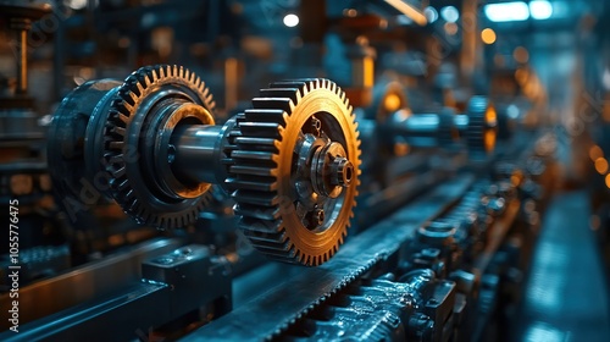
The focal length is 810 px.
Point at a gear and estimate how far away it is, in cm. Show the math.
Pixel: (297, 170)
Edges: (292, 260), (299, 80)
Span in the image = sqrt((299 - 292)^2 + (260 - 80)^2) = 180 px
True span ≈ 20.9 cm
Distance = focal length * true span / span in the image = 810 * 20.9 / 180 = 94.0 cm
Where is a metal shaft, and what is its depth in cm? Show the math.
Pixel: (198, 153)
Edges: (194, 126), (200, 182)
Span in the image = sqrt((200 - 194)^2 + (182 - 126)^2) = 56 px
True span ≈ 7.0 cm
Distance = focal length * true span / span in the image = 810 * 7.0 / 56 = 101.2 cm
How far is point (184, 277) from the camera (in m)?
1.06
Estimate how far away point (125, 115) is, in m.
0.99
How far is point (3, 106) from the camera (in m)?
1.24
